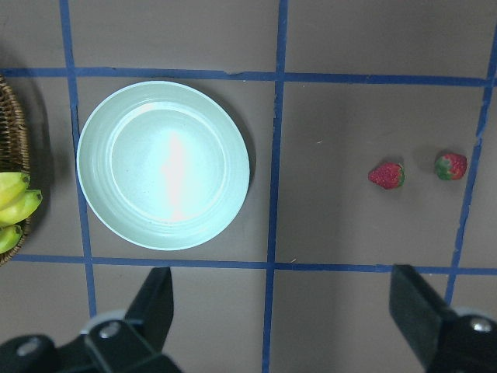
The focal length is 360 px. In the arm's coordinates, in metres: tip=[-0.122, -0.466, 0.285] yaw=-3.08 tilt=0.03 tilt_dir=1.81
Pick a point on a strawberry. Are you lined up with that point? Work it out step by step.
Strawberry: at (389, 175)
Spot straight below the gripper: (268, 161)
Error right in the picture ≈ 0.137 m
Error up in the picture ≈ -0.013 m
Picture right, in the arm's axes = (cos(yaw), sin(yaw)) = (cos(-3.08), sin(-3.08)) = (-0.998, -0.062)
Picture up, in the arm's axes = (-sin(yaw), cos(yaw)) = (0.062, -0.998)
Move = error right · picture right + error up · picture up = 0.137 · (-0.998, -0.062) + (-0.013) · (0.062, -0.998) = (-0.138, 0.004) m
New position = tip + move = (-0.122, -0.466) + (-0.138, 0.004) = (-0.260, -0.462) m
Length of the move = √((-0.138)² + 0.004²) = 0.138 m
Lined up (within 0.02 m)? 0.138 ≥ 0.02, so no
